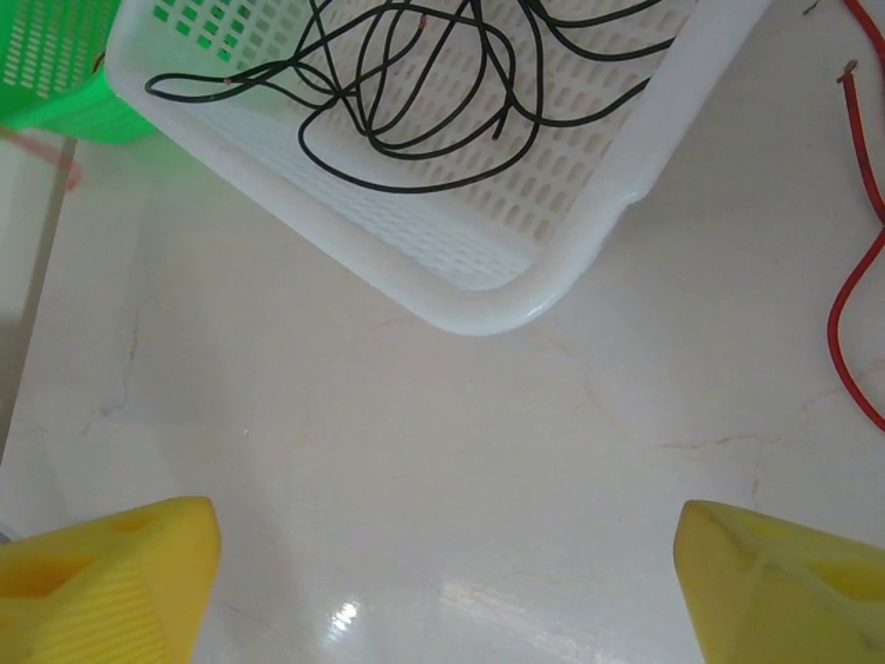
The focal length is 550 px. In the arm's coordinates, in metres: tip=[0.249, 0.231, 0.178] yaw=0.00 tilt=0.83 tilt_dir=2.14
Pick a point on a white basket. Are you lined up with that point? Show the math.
White basket: at (553, 263)
Where the gripper would land if lowered vertically: (643, 477)
Gap right in the picture: about 0.000 m
Gap up in the picture: about 0.065 m
Picture right, in the arm's axes = (cos(yaw), sin(yaw)) = (cos(0.00), sin(0.00)) = (1.000, 0.000)
Picture up, in the arm's axes = (-sin(yaw), cos(yaw)) = (0.000, 1.000)
Move = gap right * picture right + gap up * picture up = 0.000 * (1.000, 0.000) + 0.065 * (0.000, 1.000) = (0.000, 0.065) m
New position = tip + move = (0.249, 0.231) + (0.000, 0.065) = (0.249, 0.296) m
Length of the move = sqrt(0.000^2 + 0.065^2) = 0.065 m
Lined up (within 0.02 m)? 0.065 >= 0.02, so no
